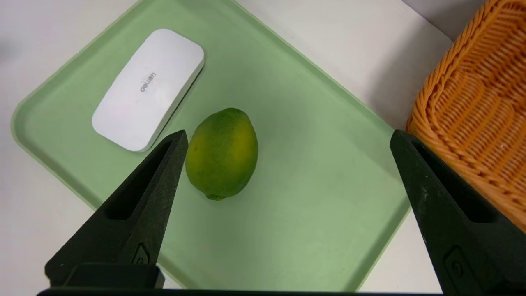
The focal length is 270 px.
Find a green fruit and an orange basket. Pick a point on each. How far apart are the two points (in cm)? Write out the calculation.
Green fruit: pixel (222, 155), depth ≈ 22.2 cm
Orange basket: pixel (466, 121), depth ≈ 31.9 cm
Gap in the image plane ≈ 28.2 cm
Depth gap = 31.9 - 22.2 = 9.7 cm
Total distance = sqrt(gap in the image plane^2 + depth gap^2) = sqrt(28.2^2 + 9.7^2) = 29.8 cm
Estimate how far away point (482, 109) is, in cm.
32.4
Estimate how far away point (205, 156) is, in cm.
22.3
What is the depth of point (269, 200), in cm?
28.1
